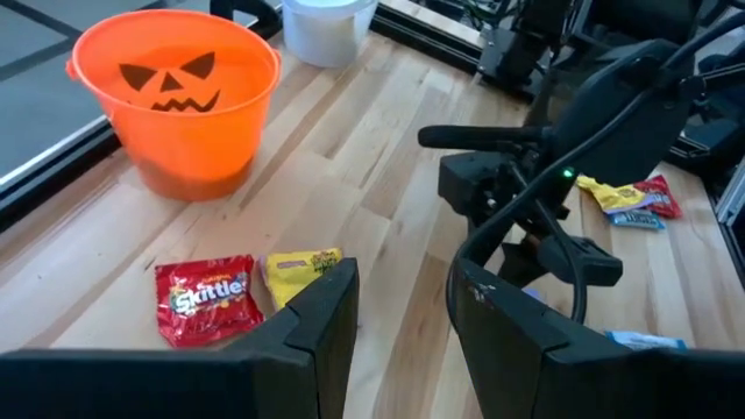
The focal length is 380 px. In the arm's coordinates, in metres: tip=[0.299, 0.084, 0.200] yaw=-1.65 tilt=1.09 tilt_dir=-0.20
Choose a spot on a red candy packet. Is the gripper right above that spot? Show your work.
Red candy packet: at (207, 310)
Spot straight below the gripper: below the image
Offset right in the image ≈ -0.096 m
Offset up in the image ≈ 0.076 m
Image right, in the arm's axes = (cos(yaw), sin(yaw)) = (cos(-1.65), sin(-1.65)) = (-0.079, -0.997)
Image up, in the arm's axes = (-sin(yaw), cos(yaw)) = (0.997, -0.079)
Move = offset right × image right + offset up × image up = -0.096 × (-0.079, -0.997) + 0.076 × (0.997, -0.079) = (0.083, 0.090) m
New position = tip + move = (0.299, 0.084) + (0.083, 0.090) = (0.382, 0.174) m
Length of the move = √(0.083² + 0.090²) = 0.122 m
Lined up (within 0.02 m)? 0.122 ≥ 0.02, so no
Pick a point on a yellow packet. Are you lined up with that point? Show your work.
Yellow packet: at (296, 268)
Spot straight below the gripper: below the image
Offset right in the image ≈ -0.036 m
Offset up in the image ≈ 0.122 m
Image right, in the arm's axes = (cos(yaw), sin(yaw)) = (cos(-1.65), sin(-1.65)) = (-0.079, -0.997)
Image up, in the arm's axes = (-sin(yaw), cos(yaw)) = (0.997, -0.079)
Move = offset right × image right + offset up × image up = -0.036 × (-0.079, -0.997) + 0.122 × (0.997, -0.079) = (0.124, 0.026) m
New position = tip + move = (0.299, 0.084) + (0.124, 0.026) = (0.423, 0.110) m
Length of the move = √(0.124² + 0.026²) = 0.127 m
Lined up (within 0.02 m)? 0.127 ≥ 0.02, so no
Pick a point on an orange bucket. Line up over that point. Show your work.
Orange bucket: at (179, 71)
Spot straight below the gripper: below the image
Offset right in the image ≈ -0.178 m
Offset up in the image ≈ 0.289 m
Image right, in the arm's axes = (cos(yaw), sin(yaw)) = (cos(-1.65), sin(-1.65)) = (-0.079, -0.997)
Image up, in the arm's axes = (-sin(yaw), cos(yaw)) = (0.997, -0.079)
Move = offset right × image right + offset up × image up = -0.178 × (-0.079, -0.997) + 0.289 × (0.997, -0.079) = (0.302, 0.155) m
New position = tip + move = (0.299, 0.084) + (0.302, 0.155) = (0.601, 0.239) m
Length of the move = √(0.302² + 0.155²) = 0.339 m
Already lined up (within 0.02 m)? 0.339 ≥ 0.02, so no
